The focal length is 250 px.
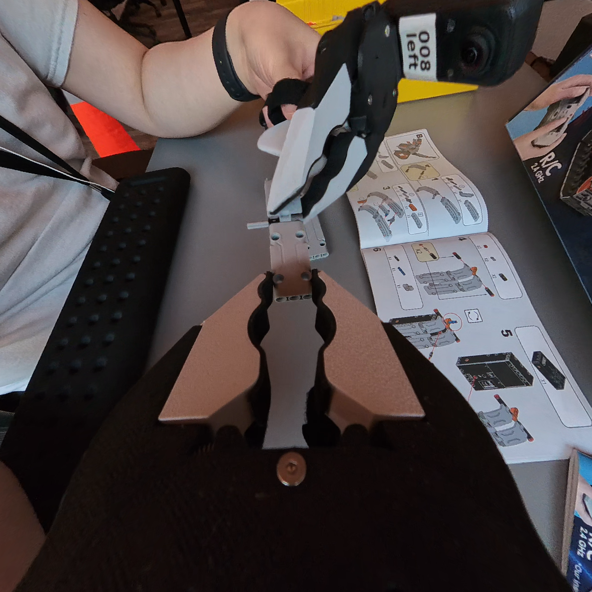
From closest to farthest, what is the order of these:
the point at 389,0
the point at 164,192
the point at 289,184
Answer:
the point at 289,184, the point at 389,0, the point at 164,192

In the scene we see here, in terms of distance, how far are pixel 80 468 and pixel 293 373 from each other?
160 millimetres

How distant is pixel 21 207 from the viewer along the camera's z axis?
242 mm

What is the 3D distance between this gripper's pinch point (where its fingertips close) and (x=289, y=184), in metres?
0.058

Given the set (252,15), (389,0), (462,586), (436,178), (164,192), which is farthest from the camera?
(164,192)

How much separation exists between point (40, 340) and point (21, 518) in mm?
190

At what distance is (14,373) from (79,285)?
15.1 centimetres

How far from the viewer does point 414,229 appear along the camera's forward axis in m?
0.246

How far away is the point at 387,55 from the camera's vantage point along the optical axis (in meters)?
0.179

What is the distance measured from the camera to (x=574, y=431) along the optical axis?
6.45 inches

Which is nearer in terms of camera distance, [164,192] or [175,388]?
[175,388]

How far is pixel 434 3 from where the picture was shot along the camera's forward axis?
0.153 m

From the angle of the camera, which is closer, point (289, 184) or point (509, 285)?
point (289, 184)

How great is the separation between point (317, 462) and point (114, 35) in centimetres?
50.3

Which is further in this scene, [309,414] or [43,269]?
[43,269]

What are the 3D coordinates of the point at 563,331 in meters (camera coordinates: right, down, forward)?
(0.208, 0.028, 0.193)

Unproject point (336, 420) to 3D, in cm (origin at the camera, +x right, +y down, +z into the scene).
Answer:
(1.2, 3.7, 7.3)

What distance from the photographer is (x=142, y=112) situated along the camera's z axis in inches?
14.01

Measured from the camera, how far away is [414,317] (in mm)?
211

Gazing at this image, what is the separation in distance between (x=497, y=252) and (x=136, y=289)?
33.9 centimetres

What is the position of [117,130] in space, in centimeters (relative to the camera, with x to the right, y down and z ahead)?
(-87.2, -80.6, 121.2)

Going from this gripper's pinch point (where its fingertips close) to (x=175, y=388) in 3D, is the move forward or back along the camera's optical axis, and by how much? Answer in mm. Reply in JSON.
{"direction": "back", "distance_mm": 82}

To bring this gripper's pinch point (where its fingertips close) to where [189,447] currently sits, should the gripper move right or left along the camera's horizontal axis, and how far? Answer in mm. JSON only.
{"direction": "left", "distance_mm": 23}

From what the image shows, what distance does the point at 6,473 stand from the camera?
171mm

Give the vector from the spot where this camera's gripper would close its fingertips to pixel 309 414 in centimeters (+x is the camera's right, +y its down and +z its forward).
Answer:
(1.2, 10.4, 3.7)

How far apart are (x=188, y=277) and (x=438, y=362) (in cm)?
24.8
